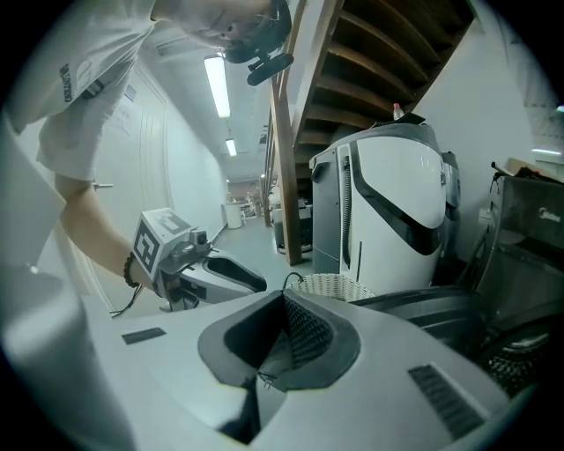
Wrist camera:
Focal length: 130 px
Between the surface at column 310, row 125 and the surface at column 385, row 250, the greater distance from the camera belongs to the surface at column 310, row 125.
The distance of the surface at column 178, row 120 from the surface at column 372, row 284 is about 2.435 m.
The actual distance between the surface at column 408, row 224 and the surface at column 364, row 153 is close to 0.302 m.
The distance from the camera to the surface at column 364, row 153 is 0.431 m.
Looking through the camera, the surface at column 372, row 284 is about 0.474 m away.
